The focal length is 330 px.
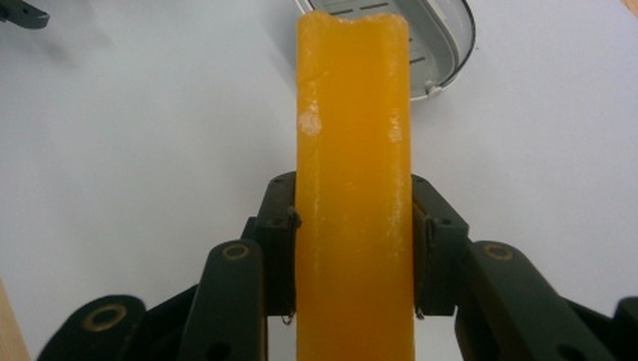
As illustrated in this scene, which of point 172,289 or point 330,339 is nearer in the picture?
point 330,339

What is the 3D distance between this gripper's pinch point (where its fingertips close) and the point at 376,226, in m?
0.031

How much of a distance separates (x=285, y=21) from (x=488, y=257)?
0.238m

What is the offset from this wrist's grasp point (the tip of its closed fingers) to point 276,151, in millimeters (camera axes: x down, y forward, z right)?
(-29, 117, -38)

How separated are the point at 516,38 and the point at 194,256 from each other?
289mm

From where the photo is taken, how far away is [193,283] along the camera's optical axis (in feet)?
0.689

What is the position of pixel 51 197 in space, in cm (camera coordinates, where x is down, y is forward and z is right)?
(1.1, 22.0, -18.0)

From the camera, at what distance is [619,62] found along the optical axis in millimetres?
251

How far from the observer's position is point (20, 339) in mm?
202

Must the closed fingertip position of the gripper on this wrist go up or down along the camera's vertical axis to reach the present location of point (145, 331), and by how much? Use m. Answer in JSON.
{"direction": "down", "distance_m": 0.019}

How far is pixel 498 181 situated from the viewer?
0.747 ft

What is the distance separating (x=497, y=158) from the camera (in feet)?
0.759

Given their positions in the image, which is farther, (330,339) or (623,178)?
(623,178)

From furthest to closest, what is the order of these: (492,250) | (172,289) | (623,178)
(623,178), (172,289), (492,250)

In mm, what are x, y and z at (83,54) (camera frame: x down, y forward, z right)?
(-95, 243, -176)

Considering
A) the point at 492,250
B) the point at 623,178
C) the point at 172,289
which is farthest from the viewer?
the point at 623,178

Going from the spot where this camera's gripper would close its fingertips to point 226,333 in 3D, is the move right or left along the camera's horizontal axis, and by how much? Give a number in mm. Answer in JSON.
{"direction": "left", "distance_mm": 23}

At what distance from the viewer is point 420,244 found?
80 mm

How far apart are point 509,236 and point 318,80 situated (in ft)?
0.647

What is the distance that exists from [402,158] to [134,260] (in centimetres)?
20.0

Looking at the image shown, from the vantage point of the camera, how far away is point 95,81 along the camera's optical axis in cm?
23.8

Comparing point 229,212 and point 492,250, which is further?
point 229,212

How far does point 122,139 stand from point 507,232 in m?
0.275

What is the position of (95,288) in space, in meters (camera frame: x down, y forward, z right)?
(0.069, 0.208, -0.143)

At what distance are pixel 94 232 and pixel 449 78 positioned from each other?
0.249 metres

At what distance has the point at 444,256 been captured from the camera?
0.248ft

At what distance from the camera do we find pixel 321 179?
83mm
